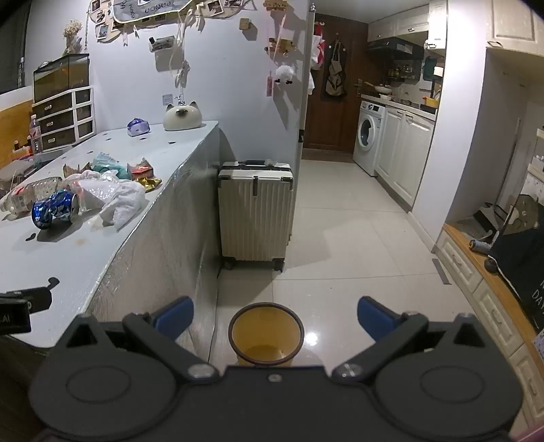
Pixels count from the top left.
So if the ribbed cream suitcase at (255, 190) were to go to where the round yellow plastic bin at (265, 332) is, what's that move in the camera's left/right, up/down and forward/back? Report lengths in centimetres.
right: 5.0, down: 59.0, back: 17.2

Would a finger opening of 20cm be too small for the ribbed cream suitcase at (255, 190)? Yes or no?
Yes.

